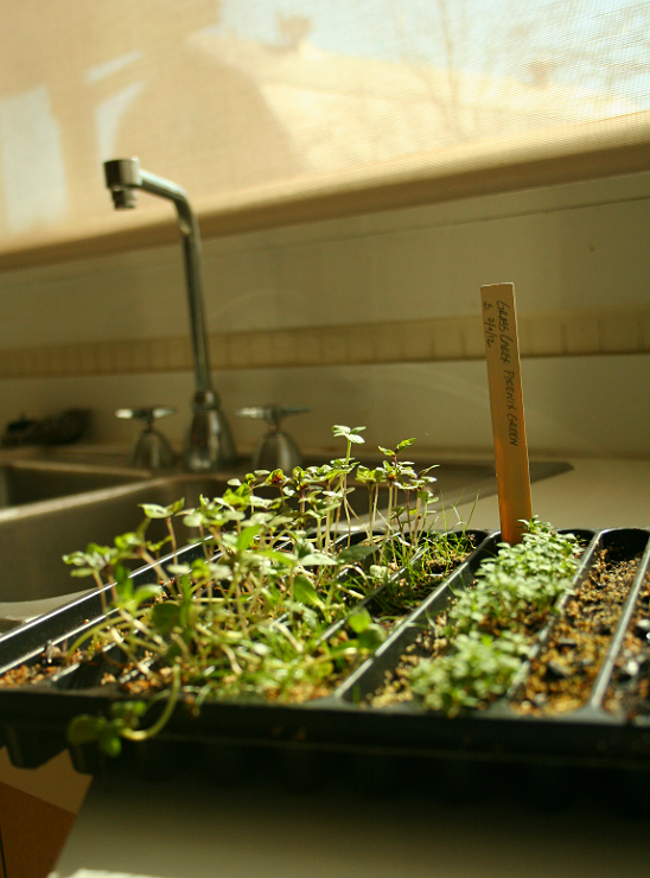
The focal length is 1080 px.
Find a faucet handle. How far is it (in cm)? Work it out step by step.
Pixel: (271, 413)
Opposite edges: (237, 414), (308, 409)
Size in the image = sqrt((308 - 237)^2 + (414 - 409)^2) = 71 px
Actual size ≈ 6.0 cm
Distance from the camera = focal length * actual size / size in the image = 1080 * 6.0 / 71 = 91.3 cm
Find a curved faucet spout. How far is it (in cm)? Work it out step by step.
Pixel: (204, 400)
Opposite edges: (135, 158), (221, 466)
Size in the image = sqrt((221 - 135)^2 + (466 - 158)^2) = 320 px
Actual size ≈ 28.2 cm
Distance from the camera = focal length * actual size / size in the image = 1080 * 28.2 / 320 = 95.2 cm
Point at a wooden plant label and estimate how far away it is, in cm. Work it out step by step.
Pixel: (507, 407)
Opposite edges: (497, 284), (516, 542)
Size in the image = sqrt((516 - 497)^2 + (542 - 284)^2) = 259 px
Actual size ≈ 12.6 cm
Distance from the camera = focal length * actual size / size in the image = 1080 * 12.6 / 259 = 52.5 cm
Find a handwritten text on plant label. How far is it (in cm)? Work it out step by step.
Pixel: (505, 357)
Opposite edges: (497, 300), (517, 445)
Size in the image = sqrt((517 - 497)^2 + (445 - 300)^2) = 146 px
Actual size ≈ 7.0 cm
Distance from the camera = focal length * actual size / size in the image = 1080 * 7.0 / 146 = 51.8 cm
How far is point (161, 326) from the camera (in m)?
1.11
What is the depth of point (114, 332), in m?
1.16
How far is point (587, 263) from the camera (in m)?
0.82
